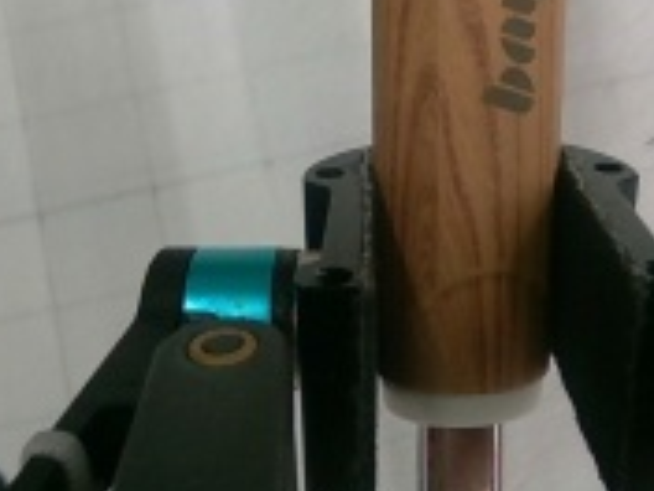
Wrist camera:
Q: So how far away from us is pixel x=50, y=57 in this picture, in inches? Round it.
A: 7 inches.
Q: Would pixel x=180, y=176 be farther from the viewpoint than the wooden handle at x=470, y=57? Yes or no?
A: Yes.
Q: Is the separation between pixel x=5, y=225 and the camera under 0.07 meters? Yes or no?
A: No.
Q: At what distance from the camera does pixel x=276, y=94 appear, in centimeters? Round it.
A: 17 centimeters.
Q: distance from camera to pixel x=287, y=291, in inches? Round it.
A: 3 inches.
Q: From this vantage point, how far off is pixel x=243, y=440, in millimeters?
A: 60 millimeters.
